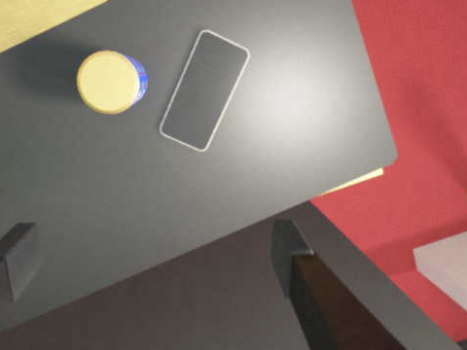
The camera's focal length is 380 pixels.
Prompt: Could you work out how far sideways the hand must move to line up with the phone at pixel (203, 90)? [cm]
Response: For the phone at pixel (203, 90): 3.0 cm right.

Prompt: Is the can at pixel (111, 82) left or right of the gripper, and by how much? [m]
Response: 0.072 m left, approximately.

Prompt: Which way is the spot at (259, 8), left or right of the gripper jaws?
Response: From what I can see, right.

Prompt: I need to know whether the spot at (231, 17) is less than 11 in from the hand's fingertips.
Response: no

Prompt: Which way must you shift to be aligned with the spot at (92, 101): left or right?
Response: Left.

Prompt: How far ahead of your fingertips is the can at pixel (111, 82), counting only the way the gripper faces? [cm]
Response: Around 28.5 cm to go.

